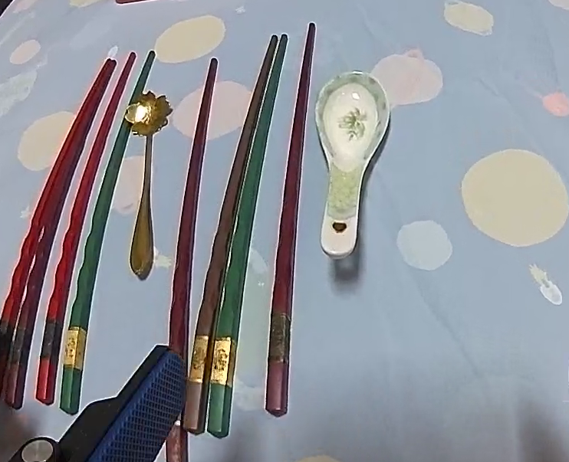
Which of the surface at (209, 36) and the glazed ceramic spoon at (350, 155) is at the front, depth-wise? -> glazed ceramic spoon at (350, 155)
Quick one: depth of the surface at (123, 217)? (Unit: cm) -> 23.8
What's the distance to the surface at (208, 234) from the camera position? (Unit: cm) -> 22.2
Distance from camera to the surface at (110, 8): does it exceed 90 cm? Return a boolean. -> false
